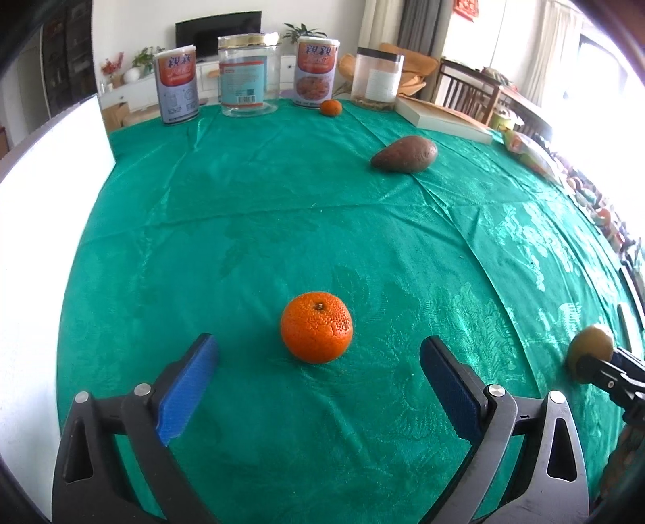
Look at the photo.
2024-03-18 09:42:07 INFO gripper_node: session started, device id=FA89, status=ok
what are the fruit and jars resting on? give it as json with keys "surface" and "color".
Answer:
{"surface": "tablecloth", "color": "green"}
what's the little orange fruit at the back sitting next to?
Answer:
a can with a white lid
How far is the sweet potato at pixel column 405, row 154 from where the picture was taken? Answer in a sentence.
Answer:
Measured from the camera, the sweet potato at pixel column 405, row 154 is 0.208 m away.
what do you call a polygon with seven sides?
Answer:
a seven-sided polygon is called a heptagon.
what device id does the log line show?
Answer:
FA89
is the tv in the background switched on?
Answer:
no, its screen is dark.
